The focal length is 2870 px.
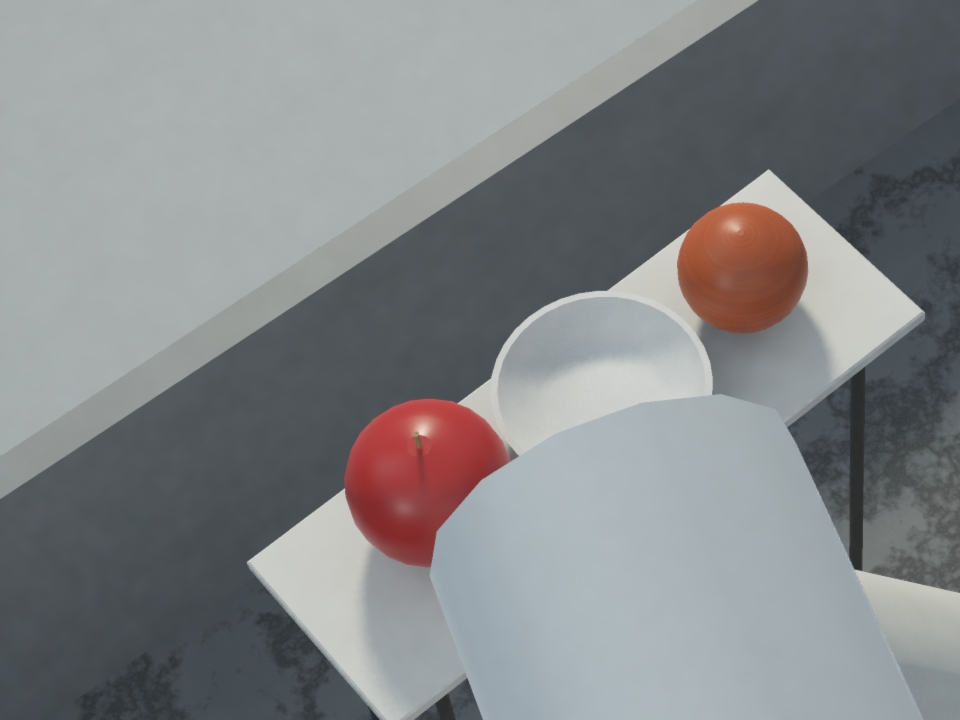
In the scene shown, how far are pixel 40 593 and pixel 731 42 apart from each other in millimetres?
450

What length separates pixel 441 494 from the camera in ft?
3.832

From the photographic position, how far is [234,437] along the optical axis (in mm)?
1450

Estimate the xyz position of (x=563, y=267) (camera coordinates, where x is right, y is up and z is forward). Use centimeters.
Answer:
(4.5, 4.9, 153.2)

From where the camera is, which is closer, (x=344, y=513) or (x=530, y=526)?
(x=530, y=526)

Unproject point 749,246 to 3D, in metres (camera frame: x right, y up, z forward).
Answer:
(0.114, 0.048, 1.216)

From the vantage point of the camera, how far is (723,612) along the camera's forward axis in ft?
2.297

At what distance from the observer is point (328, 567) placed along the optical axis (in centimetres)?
122.4

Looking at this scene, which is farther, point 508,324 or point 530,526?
point 508,324

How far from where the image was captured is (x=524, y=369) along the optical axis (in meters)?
1.248

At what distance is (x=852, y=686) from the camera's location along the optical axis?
27.46 inches

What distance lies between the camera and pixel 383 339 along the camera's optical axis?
1.471m

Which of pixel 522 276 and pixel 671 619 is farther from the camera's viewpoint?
pixel 522 276

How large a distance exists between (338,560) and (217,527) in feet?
0.949

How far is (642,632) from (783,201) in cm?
61.5

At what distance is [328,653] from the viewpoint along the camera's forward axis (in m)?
1.204

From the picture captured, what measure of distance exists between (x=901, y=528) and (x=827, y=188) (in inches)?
8.75
